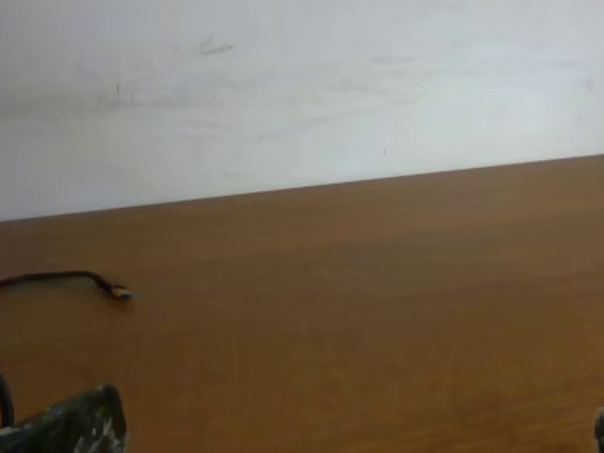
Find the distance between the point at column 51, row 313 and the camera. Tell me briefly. Looks like 457 millimeters.
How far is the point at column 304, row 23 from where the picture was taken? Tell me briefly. About 559 millimeters.
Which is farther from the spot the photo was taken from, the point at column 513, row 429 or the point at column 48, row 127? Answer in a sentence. The point at column 48, row 127 is the farther one.
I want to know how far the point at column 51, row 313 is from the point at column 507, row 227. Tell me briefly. About 434 millimeters, straight-line.
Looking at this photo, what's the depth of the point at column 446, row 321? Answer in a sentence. The depth is 381 millimeters.
